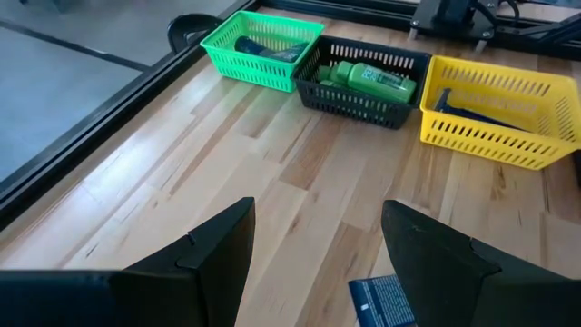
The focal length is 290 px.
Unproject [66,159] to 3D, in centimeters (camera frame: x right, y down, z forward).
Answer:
(-27.0, -0.8, 34.8)

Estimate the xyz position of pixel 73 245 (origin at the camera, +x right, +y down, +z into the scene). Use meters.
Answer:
(-0.220, 0.080, 0.293)

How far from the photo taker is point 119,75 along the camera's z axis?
1.979 metres

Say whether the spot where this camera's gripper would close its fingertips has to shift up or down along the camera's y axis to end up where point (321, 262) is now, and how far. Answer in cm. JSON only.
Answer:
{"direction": "down", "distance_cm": 7.0}

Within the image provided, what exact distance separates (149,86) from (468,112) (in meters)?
0.435

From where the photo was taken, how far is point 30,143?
62.88 inches

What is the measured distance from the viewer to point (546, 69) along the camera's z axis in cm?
43.2

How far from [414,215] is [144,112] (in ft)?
1.380

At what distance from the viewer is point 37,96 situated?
6.122ft

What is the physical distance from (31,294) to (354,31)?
57.4cm

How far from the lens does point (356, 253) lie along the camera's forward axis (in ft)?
0.902

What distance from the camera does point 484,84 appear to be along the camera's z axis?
364 millimetres

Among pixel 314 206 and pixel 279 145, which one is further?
pixel 279 145

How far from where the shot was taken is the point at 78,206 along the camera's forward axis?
322 mm

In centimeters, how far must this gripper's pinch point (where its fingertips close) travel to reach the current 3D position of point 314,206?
20.1

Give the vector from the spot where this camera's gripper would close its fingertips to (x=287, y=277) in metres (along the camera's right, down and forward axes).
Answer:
(-0.015, 0.081, 0.155)

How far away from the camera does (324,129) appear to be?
378 mm

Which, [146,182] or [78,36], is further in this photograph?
[78,36]

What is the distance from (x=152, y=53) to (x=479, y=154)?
7.681ft

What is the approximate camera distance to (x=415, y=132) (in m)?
0.367

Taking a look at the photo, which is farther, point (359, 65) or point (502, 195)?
point (359, 65)

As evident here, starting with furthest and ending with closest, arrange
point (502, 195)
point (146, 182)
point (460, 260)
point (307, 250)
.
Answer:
1. point (146, 182)
2. point (502, 195)
3. point (307, 250)
4. point (460, 260)

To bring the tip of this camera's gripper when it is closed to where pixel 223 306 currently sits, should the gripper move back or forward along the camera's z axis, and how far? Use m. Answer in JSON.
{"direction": "back", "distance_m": 0.036}

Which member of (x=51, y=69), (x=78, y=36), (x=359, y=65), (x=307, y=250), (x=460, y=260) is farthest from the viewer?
(x=78, y=36)

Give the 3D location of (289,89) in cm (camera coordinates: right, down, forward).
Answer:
(-0.5, -10.8, 41.7)

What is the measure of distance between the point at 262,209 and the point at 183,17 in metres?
0.382

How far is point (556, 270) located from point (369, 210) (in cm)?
16.7
